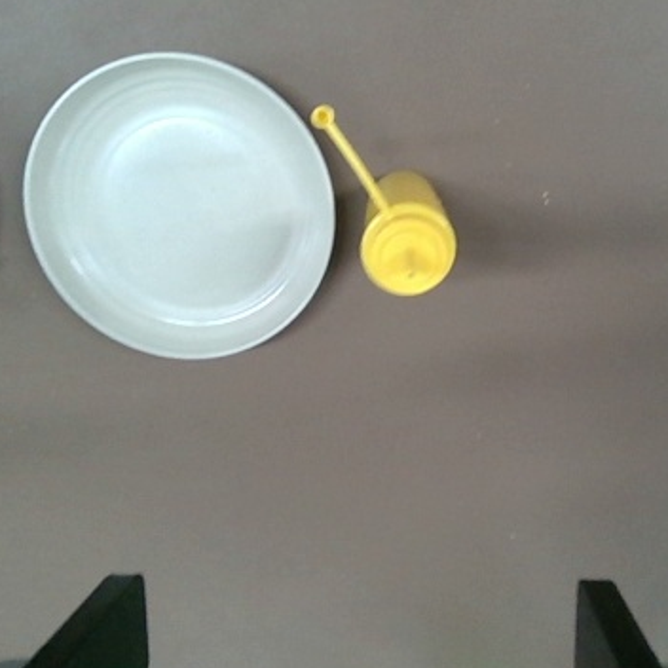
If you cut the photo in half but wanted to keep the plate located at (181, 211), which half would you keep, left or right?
Left.
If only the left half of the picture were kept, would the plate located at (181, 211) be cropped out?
No.
